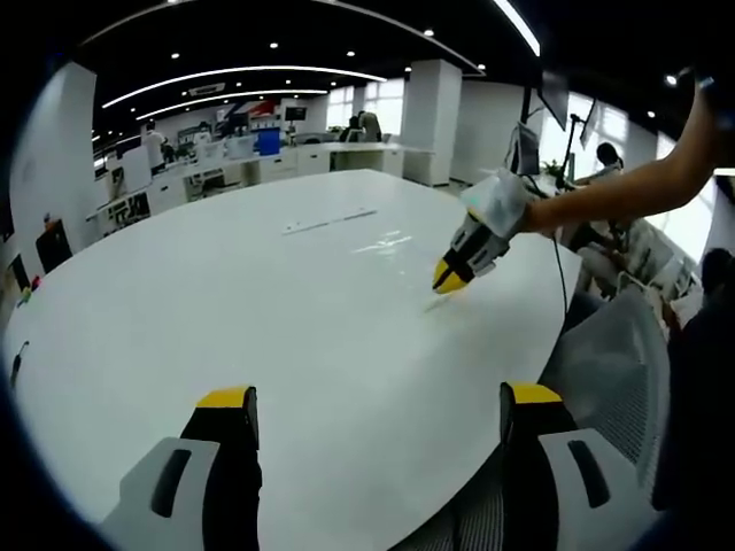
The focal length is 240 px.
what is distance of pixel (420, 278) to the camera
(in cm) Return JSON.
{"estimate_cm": 44}

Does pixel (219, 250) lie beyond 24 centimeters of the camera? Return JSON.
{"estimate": true}

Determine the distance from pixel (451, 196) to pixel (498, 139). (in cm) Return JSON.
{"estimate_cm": 396}

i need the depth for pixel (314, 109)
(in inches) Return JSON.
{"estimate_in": 211}

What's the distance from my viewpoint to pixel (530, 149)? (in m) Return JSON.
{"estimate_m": 0.79}

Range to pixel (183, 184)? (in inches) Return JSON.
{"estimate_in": 60}

